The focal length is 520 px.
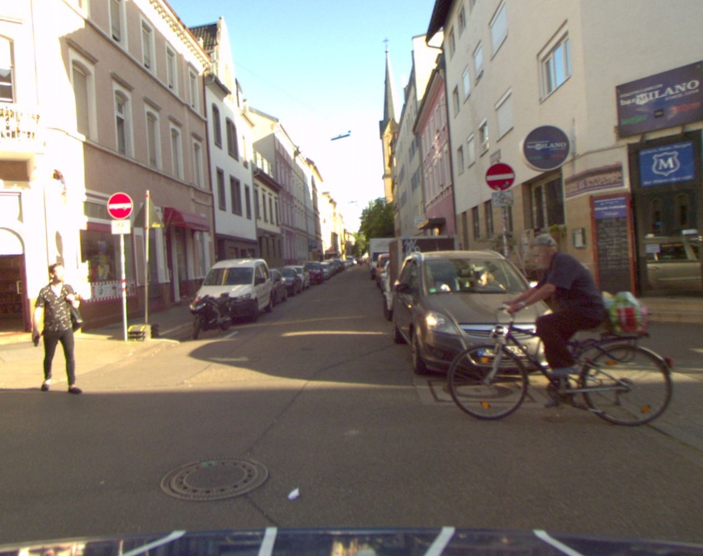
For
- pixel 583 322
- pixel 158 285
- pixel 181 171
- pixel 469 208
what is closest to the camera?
pixel 583 322

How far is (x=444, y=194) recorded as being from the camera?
104 feet

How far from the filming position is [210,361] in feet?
30.4

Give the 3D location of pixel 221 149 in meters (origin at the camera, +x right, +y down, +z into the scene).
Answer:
(-7.16, -6.84, 27.02)

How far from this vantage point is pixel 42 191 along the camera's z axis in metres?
11.4

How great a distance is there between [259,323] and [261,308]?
2.98ft

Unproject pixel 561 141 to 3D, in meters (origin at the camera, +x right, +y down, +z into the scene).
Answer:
(4.35, -2.94, 12.07)

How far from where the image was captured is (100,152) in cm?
1368

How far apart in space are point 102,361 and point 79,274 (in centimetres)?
372

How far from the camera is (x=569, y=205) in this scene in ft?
42.2

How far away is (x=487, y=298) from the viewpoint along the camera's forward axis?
23.2 feet

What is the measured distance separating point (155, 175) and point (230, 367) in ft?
38.3

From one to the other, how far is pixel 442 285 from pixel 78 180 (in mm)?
9808

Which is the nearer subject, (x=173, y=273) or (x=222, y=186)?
(x=173, y=273)

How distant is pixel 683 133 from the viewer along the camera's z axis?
10362 millimetres

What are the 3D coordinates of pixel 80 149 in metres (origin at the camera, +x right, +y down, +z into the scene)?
(-7.17, -3.36, 12.71)

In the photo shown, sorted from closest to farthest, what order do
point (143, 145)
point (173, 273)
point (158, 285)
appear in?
point (143, 145), point (158, 285), point (173, 273)

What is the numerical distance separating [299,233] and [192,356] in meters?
47.3

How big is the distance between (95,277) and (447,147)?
835 inches

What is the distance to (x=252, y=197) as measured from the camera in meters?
34.1

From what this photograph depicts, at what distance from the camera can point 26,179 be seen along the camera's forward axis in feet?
36.5

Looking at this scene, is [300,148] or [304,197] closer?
[300,148]

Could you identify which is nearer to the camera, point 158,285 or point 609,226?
point 609,226
